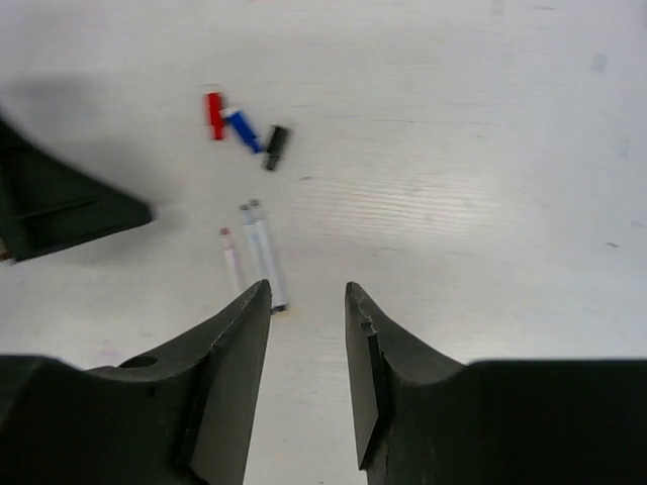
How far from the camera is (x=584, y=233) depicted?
279 millimetres

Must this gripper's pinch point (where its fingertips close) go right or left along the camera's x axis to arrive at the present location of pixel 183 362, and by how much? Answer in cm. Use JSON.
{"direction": "left", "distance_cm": 2.1}

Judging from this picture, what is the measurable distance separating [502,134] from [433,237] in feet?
0.294

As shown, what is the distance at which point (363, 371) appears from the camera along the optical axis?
0.092m

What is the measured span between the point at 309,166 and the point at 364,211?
0.054m

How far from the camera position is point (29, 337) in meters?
0.341

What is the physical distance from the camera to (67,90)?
1.076 ft

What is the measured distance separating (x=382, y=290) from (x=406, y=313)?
0.98 inches

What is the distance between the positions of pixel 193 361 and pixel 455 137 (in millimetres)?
266

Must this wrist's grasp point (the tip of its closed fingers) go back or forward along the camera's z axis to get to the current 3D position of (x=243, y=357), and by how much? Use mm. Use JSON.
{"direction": "back", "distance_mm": 49}

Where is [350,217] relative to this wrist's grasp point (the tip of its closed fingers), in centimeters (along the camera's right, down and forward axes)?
(2.6, -4.0, 15.1)

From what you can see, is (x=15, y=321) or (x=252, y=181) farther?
(x=15, y=321)

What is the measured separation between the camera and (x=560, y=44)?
0.279m

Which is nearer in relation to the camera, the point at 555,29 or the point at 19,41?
the point at 555,29

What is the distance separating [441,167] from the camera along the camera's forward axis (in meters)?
0.291

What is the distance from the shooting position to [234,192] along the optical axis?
1.024 ft

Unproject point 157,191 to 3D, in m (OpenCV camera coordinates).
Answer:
(-0.136, -0.046, 0.321)

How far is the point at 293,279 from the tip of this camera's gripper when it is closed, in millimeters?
159

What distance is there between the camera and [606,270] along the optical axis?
0.278m

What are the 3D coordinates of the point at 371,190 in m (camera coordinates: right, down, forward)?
(0.036, -0.044, 0.298)

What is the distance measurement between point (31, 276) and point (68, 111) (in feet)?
0.474

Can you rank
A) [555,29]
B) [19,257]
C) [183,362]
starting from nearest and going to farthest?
[183,362], [19,257], [555,29]

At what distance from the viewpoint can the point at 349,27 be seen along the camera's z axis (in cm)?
29.7

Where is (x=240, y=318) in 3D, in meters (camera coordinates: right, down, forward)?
(-0.022, 0.019, 0.104)

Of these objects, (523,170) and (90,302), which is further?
(90,302)

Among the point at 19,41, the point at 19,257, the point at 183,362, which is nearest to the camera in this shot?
the point at 183,362

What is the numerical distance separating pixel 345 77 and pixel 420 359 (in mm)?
266
